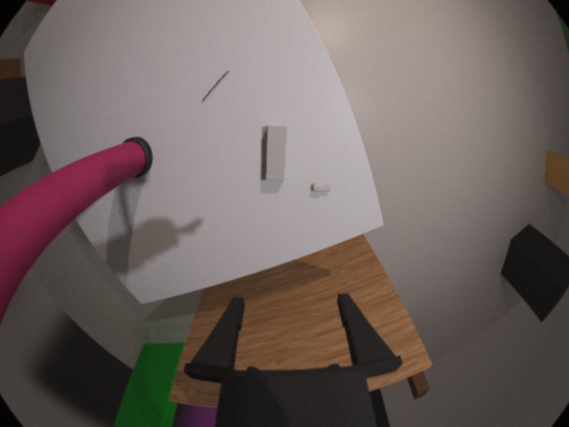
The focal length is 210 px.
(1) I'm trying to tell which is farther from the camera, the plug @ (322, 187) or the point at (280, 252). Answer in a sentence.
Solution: It's the point at (280, 252).
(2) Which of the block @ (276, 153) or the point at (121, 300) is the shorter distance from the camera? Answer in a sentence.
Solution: Pretty sure it's the block @ (276, 153).
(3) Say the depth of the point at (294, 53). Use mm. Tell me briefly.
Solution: 299 mm or so.
